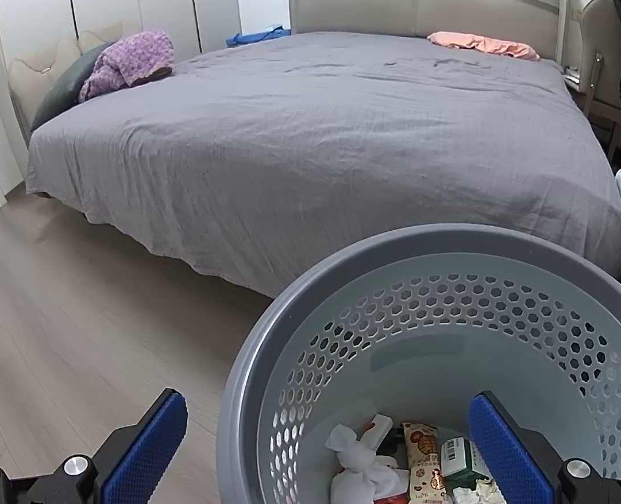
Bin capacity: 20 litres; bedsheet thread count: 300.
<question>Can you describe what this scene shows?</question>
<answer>A bedroom is seen with a large bed covered by a plain grey sheet, with a purple cloth on one side and a pinkish item near the headboard. In the foreground, a grey basket-like bin holds some small discarded items, and two blue-padded gripper fingers are visible at the bottom of the view.</answer>
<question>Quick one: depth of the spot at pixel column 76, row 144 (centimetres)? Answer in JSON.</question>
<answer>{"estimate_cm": 75.7}</answer>
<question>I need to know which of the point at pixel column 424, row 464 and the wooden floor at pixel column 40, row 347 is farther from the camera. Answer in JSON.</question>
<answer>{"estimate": "wooden floor"}</answer>
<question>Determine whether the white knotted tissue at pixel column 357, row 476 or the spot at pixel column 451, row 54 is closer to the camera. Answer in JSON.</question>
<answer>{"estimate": "white knotted tissue at pixel column 357, row 476"}</answer>
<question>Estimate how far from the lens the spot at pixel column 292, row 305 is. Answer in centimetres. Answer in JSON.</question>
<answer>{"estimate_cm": 18.9}</answer>
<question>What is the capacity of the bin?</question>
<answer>The bin's capacity is 20 litres.</answer>
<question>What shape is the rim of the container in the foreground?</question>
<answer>The rim is round.</answer>
